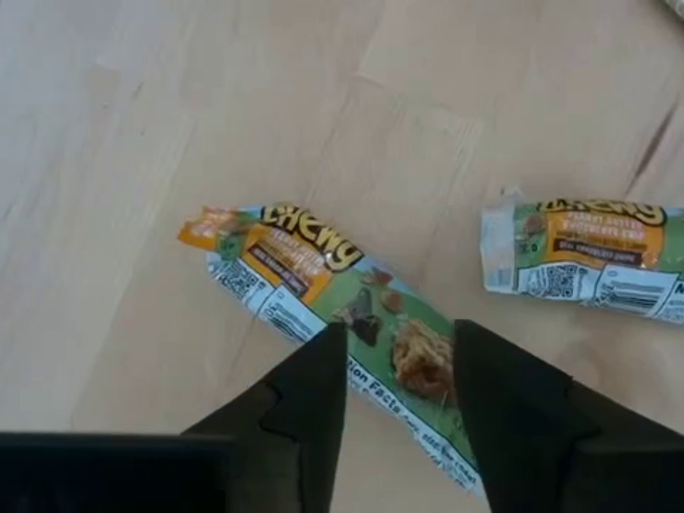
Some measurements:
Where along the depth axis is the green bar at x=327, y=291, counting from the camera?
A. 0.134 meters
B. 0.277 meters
A.
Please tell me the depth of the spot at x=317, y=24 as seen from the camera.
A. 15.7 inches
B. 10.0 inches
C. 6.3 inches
C.
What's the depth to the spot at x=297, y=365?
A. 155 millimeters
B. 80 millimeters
B.
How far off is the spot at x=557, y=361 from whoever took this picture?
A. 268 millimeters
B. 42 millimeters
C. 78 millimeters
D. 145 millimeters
D.
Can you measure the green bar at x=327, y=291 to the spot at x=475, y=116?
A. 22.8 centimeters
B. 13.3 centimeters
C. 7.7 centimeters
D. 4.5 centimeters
C.
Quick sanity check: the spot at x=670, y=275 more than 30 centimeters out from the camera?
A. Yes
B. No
B.
